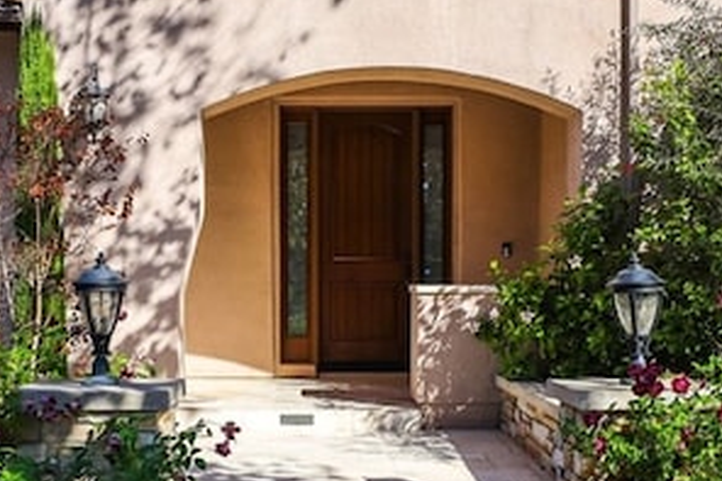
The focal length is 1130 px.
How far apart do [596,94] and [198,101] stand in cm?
328

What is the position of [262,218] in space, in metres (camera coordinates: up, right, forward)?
(0.21, -0.98, 11.20)

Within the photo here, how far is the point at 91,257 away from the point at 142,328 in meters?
0.72

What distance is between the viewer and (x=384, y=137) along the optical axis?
1171 cm

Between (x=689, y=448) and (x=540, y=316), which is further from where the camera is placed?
(x=540, y=316)

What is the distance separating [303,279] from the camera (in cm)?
1149

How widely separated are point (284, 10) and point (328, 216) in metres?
2.88

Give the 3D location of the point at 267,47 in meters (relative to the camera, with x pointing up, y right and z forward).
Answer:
(1.58, -0.78, 9.33)

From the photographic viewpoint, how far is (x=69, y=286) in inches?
359

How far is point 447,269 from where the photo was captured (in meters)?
11.5

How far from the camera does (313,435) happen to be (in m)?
9.31

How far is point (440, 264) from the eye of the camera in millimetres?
11544

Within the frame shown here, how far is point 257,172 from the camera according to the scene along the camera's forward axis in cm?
1119

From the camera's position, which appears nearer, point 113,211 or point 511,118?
point 113,211

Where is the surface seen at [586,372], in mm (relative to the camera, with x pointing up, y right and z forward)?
(-996, 1696, 8540)

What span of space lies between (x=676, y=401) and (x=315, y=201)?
6331mm

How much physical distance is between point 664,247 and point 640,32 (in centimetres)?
230

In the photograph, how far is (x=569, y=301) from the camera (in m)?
8.65

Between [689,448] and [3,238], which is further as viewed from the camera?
[3,238]

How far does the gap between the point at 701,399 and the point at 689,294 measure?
1.78 m

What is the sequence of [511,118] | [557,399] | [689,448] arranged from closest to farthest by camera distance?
1. [689,448]
2. [557,399]
3. [511,118]

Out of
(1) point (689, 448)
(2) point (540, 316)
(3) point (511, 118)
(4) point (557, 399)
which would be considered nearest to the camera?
(1) point (689, 448)

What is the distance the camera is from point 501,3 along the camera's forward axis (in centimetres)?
941
